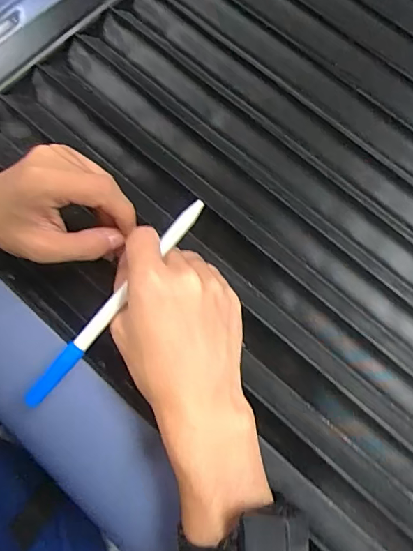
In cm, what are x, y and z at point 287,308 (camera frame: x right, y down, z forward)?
(6.9, 2.8, 37.7)

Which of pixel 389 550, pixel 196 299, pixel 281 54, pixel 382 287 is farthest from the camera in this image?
pixel 281 54

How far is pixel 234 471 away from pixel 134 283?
0.125 meters

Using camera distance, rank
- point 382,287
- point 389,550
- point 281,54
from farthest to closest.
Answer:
point 281,54
point 382,287
point 389,550

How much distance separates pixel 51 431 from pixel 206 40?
1.246ft

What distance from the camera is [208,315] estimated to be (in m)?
0.269

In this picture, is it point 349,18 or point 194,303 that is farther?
point 349,18

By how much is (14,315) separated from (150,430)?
0.144m

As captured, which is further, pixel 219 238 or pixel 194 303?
pixel 219 238

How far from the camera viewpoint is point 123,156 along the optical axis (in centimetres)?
40.1

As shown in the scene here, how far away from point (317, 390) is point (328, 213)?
0.518ft

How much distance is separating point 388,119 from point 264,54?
0.440 feet

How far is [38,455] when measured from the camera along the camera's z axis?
1.147ft

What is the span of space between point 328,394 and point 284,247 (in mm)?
130

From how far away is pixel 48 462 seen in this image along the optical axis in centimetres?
34.8

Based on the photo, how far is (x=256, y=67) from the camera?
43.2 cm

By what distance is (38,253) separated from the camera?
0.313 meters

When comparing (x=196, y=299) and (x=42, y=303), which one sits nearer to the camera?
(x=196, y=299)

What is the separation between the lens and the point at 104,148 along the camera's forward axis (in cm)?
40.1

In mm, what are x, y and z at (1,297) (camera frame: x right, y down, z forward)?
(-166, 18, 368)

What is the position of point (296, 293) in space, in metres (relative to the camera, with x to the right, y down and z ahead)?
(0.076, 0.016, 0.376)

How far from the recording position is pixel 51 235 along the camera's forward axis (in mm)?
311

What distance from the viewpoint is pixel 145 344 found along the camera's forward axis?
0.888ft
